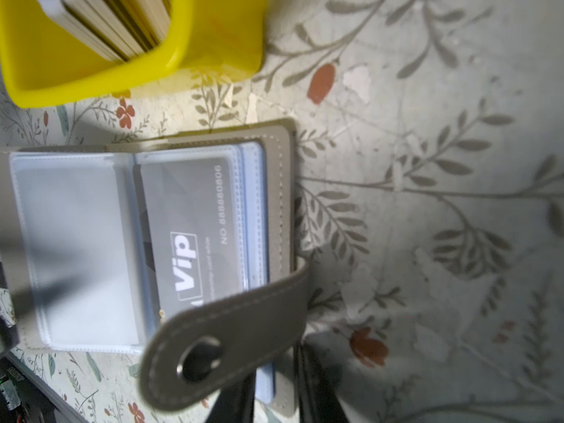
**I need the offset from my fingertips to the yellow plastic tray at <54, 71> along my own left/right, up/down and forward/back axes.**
Left 0.084 m, then up 0.091 m, then forward 0.048 m.

